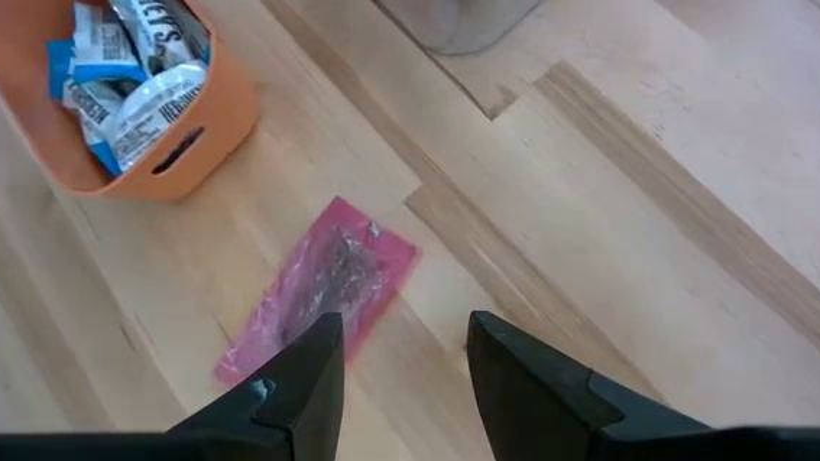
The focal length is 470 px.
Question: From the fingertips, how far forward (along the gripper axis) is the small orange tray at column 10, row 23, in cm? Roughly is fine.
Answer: approximately 19 cm

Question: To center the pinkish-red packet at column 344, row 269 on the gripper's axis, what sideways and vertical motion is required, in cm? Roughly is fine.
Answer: 3 cm left, then 3 cm down

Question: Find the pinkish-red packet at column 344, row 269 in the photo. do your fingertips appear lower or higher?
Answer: lower

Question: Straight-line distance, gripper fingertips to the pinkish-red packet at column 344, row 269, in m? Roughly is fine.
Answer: approximately 0.13 m

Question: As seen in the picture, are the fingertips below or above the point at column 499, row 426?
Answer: above

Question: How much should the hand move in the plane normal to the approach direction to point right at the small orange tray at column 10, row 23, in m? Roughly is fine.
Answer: 0.21 m left, then 0.09 m up

